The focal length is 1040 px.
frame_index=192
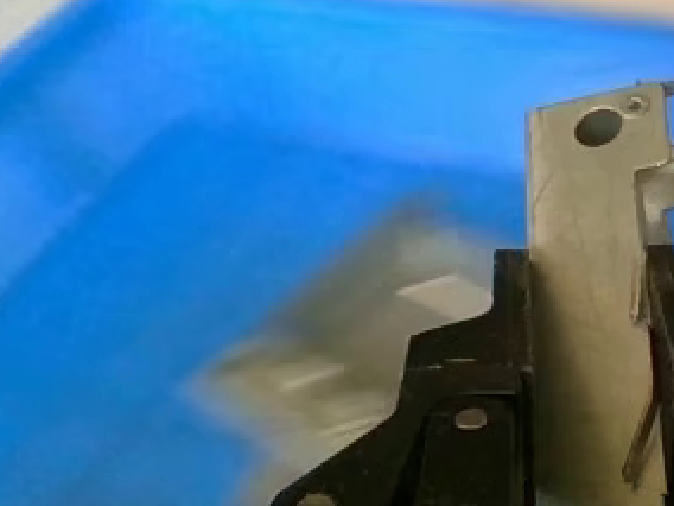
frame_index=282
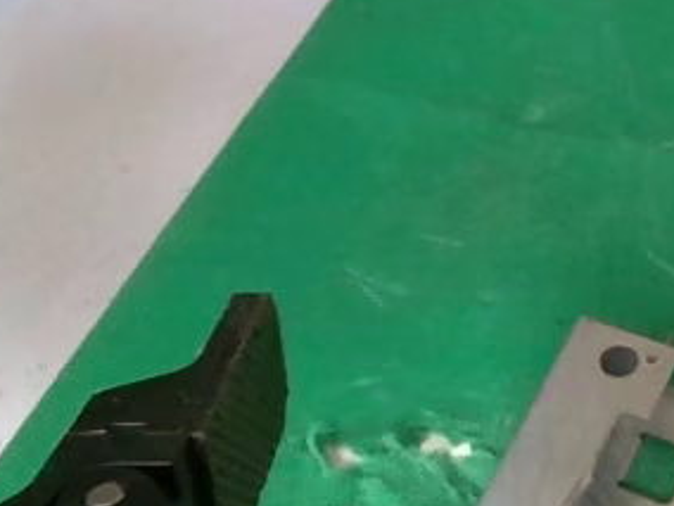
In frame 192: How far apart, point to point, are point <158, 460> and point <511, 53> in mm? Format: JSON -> {"value_mm": 188}
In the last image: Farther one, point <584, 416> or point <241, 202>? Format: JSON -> {"value": "point <241, 202>"}
